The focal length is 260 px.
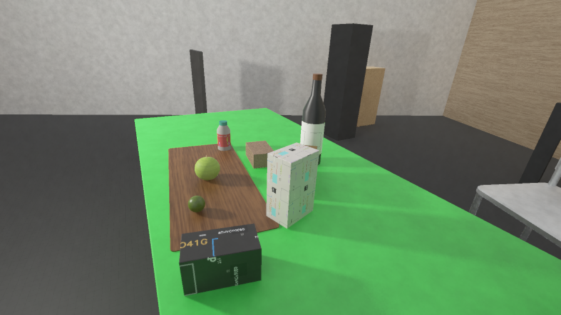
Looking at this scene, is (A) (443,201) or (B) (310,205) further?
(A) (443,201)

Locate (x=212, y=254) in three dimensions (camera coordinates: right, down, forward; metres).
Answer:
(-0.108, 0.154, 0.415)

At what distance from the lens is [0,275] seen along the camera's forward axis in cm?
120.5

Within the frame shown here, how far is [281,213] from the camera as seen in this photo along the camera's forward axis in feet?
1.921

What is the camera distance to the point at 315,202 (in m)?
0.693

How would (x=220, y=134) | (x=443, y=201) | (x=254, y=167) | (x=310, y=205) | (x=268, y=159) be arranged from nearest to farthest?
1. (x=268, y=159)
2. (x=310, y=205)
3. (x=443, y=201)
4. (x=254, y=167)
5. (x=220, y=134)

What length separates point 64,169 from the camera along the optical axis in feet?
7.114

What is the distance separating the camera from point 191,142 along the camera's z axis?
1.058 m

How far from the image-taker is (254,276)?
452 millimetres

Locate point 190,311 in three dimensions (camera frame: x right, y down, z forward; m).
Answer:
(-0.140, 0.240, 0.404)

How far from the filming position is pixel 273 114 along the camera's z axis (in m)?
1.516

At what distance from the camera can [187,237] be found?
1.470 feet

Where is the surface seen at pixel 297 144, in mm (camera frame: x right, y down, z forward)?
(39, -32, 618)

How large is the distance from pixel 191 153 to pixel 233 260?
608 mm

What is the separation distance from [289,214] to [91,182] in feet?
6.674

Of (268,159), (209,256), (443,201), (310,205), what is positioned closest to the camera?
(209,256)

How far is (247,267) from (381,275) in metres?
0.249

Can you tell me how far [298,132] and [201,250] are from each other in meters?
0.870

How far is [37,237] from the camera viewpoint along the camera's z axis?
144.0 centimetres

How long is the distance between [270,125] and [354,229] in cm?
80.4

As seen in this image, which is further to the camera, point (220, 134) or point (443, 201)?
point (220, 134)

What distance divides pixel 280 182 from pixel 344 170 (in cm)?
38.1
